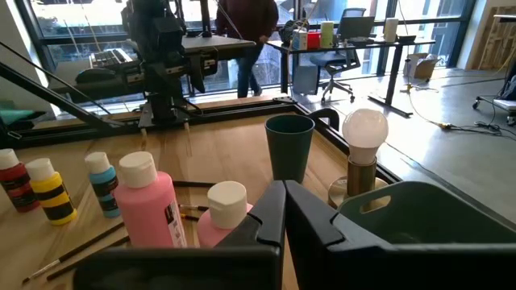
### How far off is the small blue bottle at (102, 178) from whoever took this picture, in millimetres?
The camera is 364 mm from the small blue bottle at (102, 178).

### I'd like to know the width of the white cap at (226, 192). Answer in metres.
Close to 0.024 m.

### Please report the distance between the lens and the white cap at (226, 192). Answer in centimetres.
Roughly 17.7 cm from the viewpoint.

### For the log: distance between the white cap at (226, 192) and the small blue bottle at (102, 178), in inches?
Approximately 10.8 in.

